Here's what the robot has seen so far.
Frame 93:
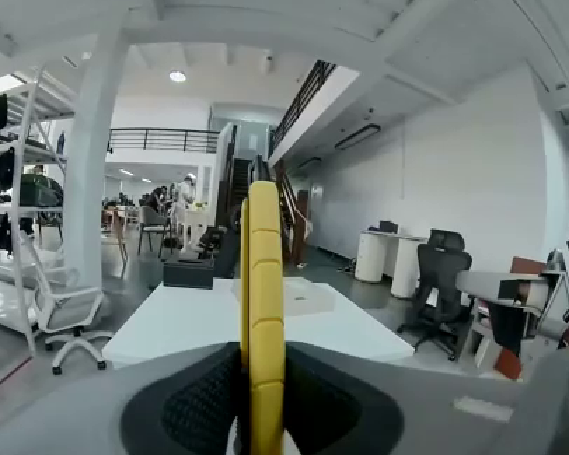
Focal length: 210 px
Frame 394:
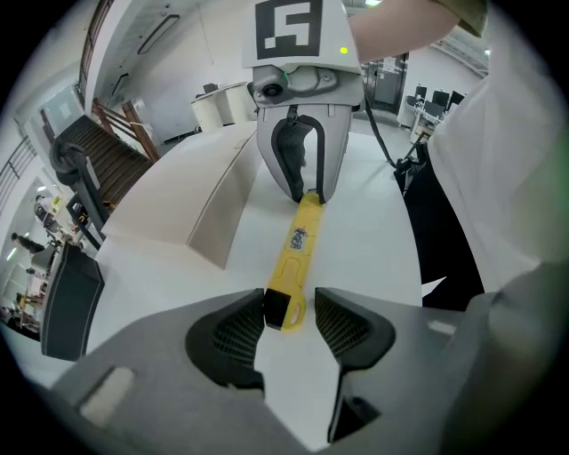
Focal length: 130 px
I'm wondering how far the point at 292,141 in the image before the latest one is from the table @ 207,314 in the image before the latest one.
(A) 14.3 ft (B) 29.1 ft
(A) 14.3 ft

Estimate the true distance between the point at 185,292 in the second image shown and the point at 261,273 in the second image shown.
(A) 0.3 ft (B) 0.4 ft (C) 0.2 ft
(A) 0.3 ft

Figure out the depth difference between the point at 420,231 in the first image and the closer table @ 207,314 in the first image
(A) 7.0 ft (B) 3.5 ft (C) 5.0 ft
(A) 7.0 ft

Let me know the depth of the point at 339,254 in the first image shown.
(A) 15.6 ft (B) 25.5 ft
(A) 15.6 ft

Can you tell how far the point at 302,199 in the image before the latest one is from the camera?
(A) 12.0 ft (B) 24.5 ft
(A) 12.0 ft

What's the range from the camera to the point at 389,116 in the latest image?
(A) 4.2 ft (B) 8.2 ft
(B) 8.2 ft

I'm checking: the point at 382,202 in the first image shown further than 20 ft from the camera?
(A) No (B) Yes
(A) No

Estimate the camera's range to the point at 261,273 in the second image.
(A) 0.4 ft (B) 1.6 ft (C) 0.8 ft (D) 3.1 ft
(A) 0.4 ft

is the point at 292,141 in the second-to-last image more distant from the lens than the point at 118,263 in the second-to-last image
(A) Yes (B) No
(A) Yes

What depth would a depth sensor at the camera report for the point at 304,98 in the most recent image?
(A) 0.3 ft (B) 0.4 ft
(A) 0.3 ft

